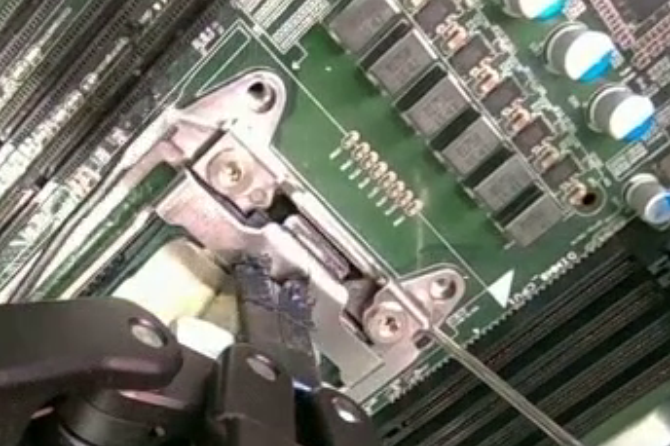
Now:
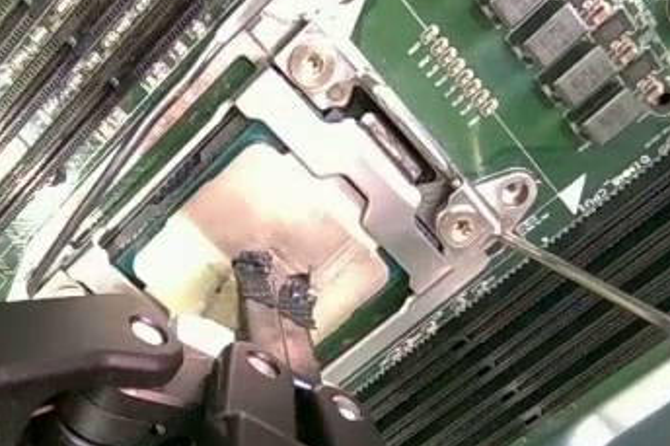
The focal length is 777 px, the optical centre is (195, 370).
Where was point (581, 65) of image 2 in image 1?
[499, 173]
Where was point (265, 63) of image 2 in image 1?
[185, 169]
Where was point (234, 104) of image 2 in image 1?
[155, 210]
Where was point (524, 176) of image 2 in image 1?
[452, 272]
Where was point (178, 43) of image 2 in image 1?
[99, 149]
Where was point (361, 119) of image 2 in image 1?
[283, 223]
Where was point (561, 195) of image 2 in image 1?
[490, 289]
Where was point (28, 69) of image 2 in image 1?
out of view
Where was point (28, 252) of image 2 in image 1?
out of view
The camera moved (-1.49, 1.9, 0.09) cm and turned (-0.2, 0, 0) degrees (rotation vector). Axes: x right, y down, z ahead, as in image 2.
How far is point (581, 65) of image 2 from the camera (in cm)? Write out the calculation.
Match in image 1: (499, 173)
Lens distortion: small
With the camera's turn undone = (499, 173) rotated by (0.2, 0, 0) degrees = (499, 170)
Parallax in y = 170 - 65 = 105 px
Pixels from centre = 170 - 370 = -200 px
Depth = (focal length · move down - pixels from centre · move ahead) / parallax = (777 · 1.9 - (-200) · 0.09) / 105 = (1476.3 - (-18)) / 105 = 1494.3 / 105 = 14.2 cm
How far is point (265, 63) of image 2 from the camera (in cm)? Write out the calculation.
Match in image 1: (185, 169)
Lens distortion: small
With the camera's turn undone = (185, 169) rotated by (0.2, 0, 0) degrees = (185, 166)
Parallax in y = 166 - 63 = 103 px
Pixels from centre = 166 - 370 = -204 px
Depth = (focal length · move down - pixels from centre · move ahead) / parallax = (777 · 1.9 - (-204) · 0.09) / 103 = (1476.3 - (-18.36)) / 103 = 1494.66 / 103 = 14.5 cm
